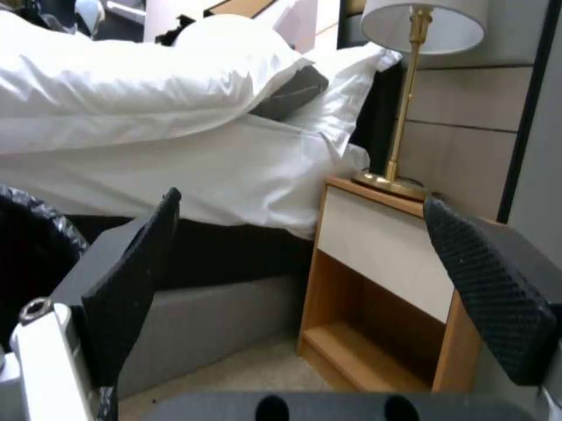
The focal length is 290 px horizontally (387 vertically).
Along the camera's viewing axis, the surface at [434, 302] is 593 mm out.
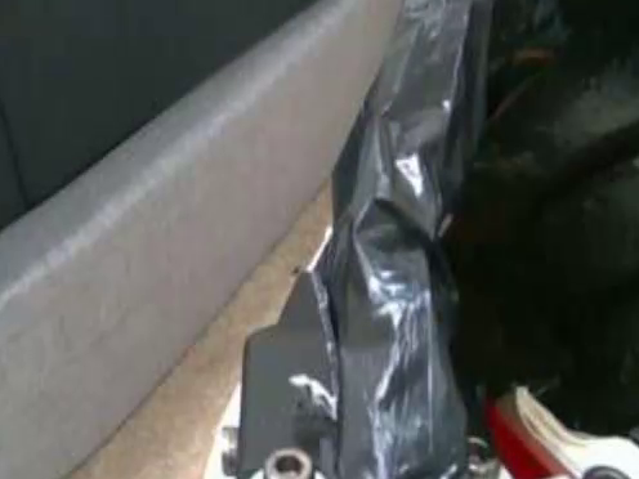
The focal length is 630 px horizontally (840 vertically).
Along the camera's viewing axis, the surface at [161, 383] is 587 mm out.
